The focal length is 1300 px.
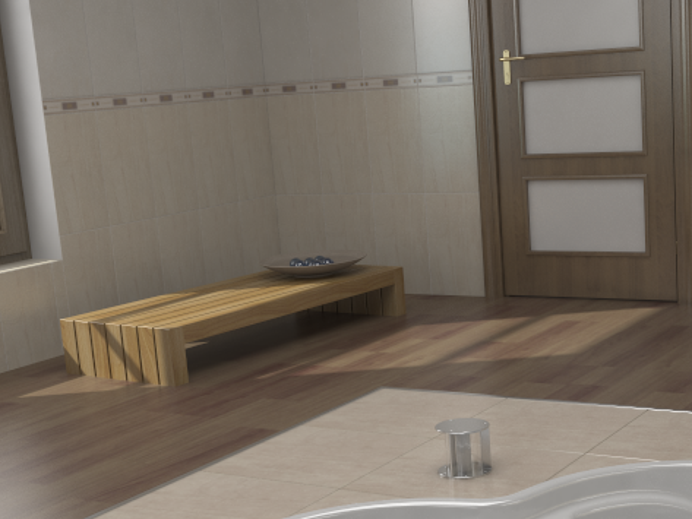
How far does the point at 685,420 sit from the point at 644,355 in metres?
0.90

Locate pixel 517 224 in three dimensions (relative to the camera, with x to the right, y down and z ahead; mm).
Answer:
(806, -164, 6097)

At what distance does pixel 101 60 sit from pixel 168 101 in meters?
0.45

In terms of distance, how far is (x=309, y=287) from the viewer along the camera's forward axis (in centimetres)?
554

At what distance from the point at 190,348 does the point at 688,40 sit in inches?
97.3

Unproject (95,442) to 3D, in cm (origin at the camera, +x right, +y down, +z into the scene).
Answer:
(-80, 59, 417)

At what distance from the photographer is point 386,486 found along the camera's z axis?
347 centimetres

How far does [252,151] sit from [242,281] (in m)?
1.06

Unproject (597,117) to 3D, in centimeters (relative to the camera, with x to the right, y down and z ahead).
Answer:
(113, -63, 581)

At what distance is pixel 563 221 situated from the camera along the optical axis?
5.98 metres

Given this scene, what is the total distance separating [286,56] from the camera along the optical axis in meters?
6.67

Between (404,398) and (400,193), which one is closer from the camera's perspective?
(404,398)

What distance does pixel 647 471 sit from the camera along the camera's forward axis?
3.38m

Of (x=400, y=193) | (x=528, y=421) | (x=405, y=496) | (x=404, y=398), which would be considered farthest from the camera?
(x=400, y=193)

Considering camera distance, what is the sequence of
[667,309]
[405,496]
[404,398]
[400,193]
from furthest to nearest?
1. [400,193]
2. [667,309]
3. [404,398]
4. [405,496]

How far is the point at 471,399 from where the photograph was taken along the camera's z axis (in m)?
4.31

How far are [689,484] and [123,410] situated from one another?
81.4 inches

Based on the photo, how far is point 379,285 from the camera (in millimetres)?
5802

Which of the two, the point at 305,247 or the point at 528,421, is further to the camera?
the point at 305,247

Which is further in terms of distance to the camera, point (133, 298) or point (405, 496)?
point (133, 298)

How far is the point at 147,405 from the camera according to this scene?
460 cm

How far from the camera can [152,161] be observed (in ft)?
20.0

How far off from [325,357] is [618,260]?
60.2 inches
